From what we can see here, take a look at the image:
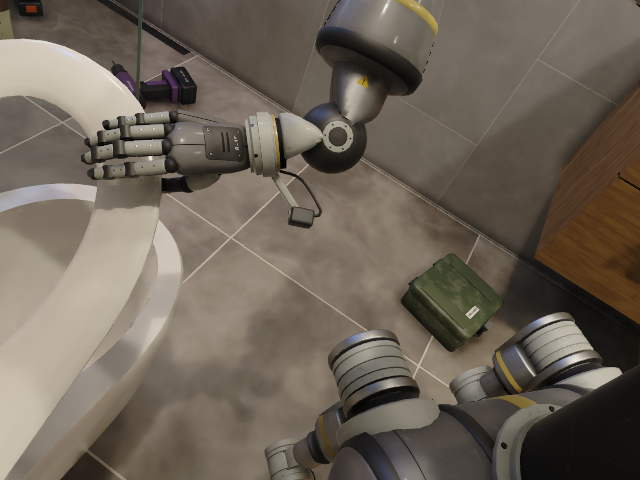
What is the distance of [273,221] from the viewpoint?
142.8cm

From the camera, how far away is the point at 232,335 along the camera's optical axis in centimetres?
116.6

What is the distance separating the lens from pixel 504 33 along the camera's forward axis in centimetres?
129.1

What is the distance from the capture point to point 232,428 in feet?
3.393

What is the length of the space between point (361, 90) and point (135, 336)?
0.444 metres

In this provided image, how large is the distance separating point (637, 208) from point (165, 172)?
0.881 meters

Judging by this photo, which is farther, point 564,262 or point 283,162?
point 564,262

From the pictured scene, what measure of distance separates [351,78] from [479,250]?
49.52 inches

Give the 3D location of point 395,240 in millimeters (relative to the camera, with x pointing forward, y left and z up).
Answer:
(1533, -234, -2)

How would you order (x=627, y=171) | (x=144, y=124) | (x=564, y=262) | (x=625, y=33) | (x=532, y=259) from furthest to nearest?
(x=532, y=259), (x=625, y=33), (x=564, y=262), (x=627, y=171), (x=144, y=124)

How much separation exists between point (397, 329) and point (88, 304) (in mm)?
956

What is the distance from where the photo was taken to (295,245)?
1.397 metres

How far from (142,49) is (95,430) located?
1457 mm

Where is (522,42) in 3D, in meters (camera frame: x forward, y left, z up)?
(1.282, -0.524, 0.511)

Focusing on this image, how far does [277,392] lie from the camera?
1.113 meters

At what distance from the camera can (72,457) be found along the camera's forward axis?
0.653 m

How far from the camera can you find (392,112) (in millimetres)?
1580

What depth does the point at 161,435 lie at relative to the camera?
98.4 cm

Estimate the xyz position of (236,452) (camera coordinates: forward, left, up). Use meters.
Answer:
(1.007, 0.170, -0.432)

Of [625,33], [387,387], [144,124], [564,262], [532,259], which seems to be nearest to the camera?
[144,124]

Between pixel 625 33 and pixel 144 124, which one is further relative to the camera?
pixel 625 33

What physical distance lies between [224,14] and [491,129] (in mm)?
960

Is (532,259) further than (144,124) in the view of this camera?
Yes
